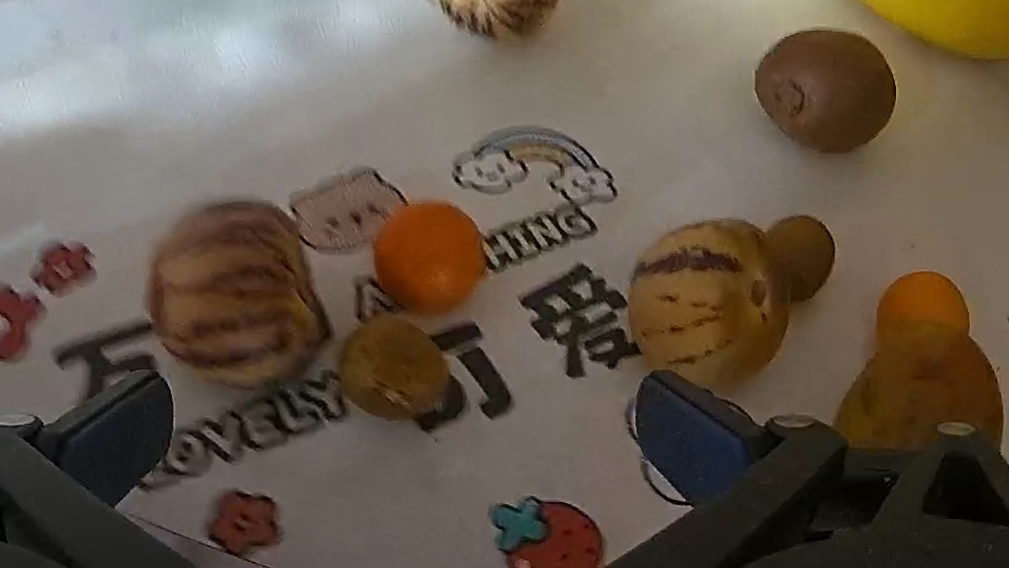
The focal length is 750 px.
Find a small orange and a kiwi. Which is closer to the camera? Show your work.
Small orange: at (426, 248), depth: about 21.5 cm
Kiwi: at (825, 85), depth: about 25.4 cm
Depths: 21.5 < 25.4
Closer: small orange
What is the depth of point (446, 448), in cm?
19.7
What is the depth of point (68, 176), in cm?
26.1
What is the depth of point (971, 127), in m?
0.29
